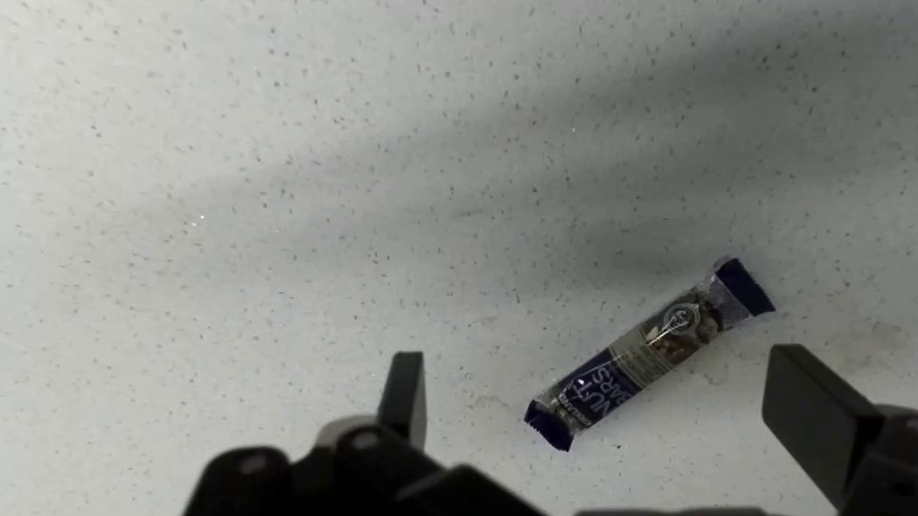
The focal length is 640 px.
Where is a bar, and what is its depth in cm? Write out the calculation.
Pixel: (641, 360)
Edge pixels: (537, 430), (754, 281)
Size in the image = sqrt((754 - 537)**2 + (430 - 281)**2) = 263 px
True size ~ 15.8 cm
Distance = focal length * true size / size in the image = 640 * 15.8 / 263 = 38.4 cm
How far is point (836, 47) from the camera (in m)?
0.310
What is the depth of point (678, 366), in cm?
39.9
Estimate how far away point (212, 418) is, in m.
0.423
